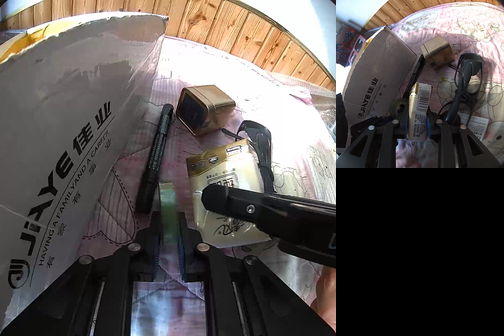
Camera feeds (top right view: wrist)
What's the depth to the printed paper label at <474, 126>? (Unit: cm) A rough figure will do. 9 centimeters
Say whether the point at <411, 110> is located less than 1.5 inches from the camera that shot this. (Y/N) N
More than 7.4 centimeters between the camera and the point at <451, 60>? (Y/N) Y
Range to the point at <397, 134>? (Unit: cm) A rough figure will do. 6 centimeters
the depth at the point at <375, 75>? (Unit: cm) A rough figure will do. 14 centimeters
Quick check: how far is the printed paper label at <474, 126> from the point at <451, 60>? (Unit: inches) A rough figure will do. 5 inches
